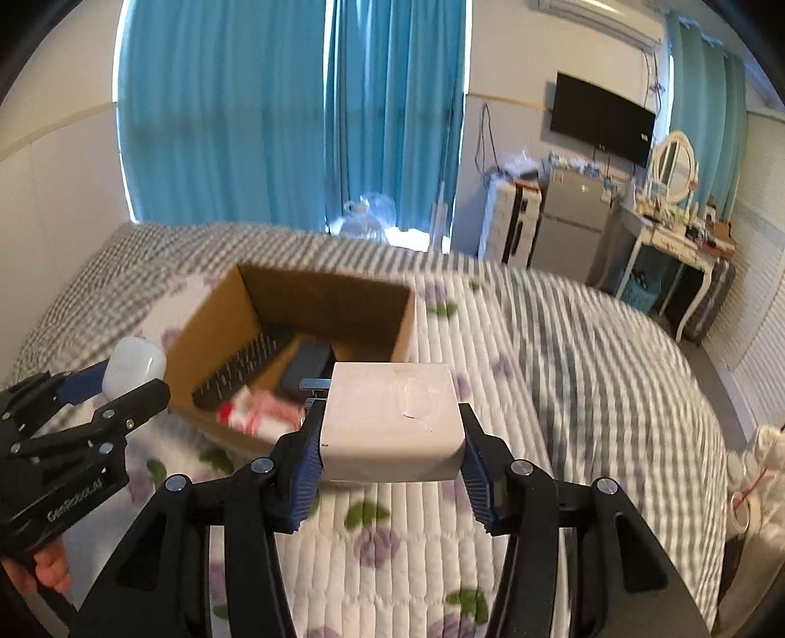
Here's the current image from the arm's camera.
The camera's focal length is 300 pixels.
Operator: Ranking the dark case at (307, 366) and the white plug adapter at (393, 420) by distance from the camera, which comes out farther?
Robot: the dark case
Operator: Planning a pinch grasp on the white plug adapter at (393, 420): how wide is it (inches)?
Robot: 1.9 inches
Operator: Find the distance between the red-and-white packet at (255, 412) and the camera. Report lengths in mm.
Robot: 296 millimetres
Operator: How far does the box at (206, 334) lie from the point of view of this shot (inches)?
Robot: 12.0 inches
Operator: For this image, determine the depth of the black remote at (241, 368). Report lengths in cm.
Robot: 33.5 centimetres
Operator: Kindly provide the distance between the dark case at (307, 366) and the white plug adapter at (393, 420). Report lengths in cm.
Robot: 23.6 centimetres
